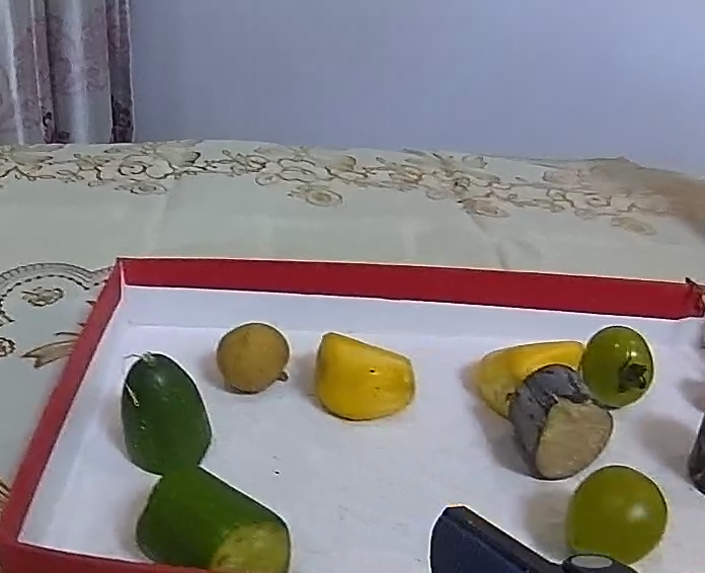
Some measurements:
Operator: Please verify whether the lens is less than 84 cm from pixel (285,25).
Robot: no
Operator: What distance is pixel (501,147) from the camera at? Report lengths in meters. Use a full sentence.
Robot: Pixel (501,147) appears at a camera distance of 1.201 m.
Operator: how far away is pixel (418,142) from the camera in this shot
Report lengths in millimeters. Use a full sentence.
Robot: In camera coordinates, pixel (418,142) has a depth of 1232 mm.
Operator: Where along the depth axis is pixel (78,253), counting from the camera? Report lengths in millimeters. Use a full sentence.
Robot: The depth of pixel (78,253) is 417 mm.
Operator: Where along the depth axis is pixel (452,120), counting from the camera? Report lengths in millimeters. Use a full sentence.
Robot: Looking through the camera, pixel (452,120) is about 1201 mm away.
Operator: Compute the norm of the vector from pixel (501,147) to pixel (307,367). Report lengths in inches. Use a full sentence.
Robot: As the crow flies, pixel (501,147) to pixel (307,367) is 37.2 in.
